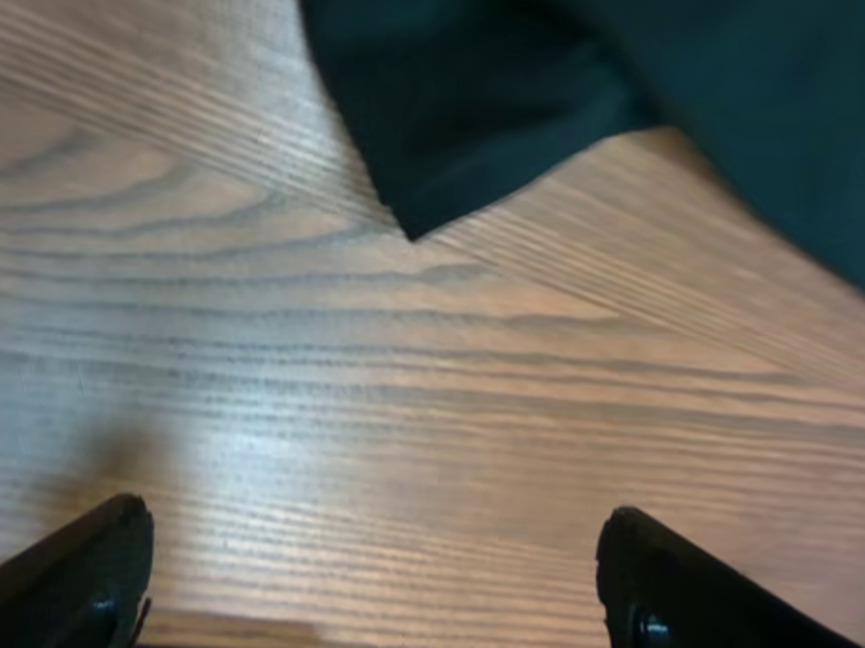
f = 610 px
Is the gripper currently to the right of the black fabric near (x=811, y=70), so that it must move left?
No.

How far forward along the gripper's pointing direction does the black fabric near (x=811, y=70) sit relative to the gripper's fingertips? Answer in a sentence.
The forward offset of the black fabric near (x=811, y=70) from the gripper's fingertips along the approach axis is 7.1 inches.

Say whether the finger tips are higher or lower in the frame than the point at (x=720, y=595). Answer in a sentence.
The finger tips are higher in the frame.

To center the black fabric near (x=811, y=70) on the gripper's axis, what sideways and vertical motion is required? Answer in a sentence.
The in-plane displacement from the gripper axis to the black fabric near (x=811, y=70) amounts to 6.5 inches right and 2.1 inches up.

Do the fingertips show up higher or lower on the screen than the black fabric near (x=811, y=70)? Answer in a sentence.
The fingertips are lower in the photo.

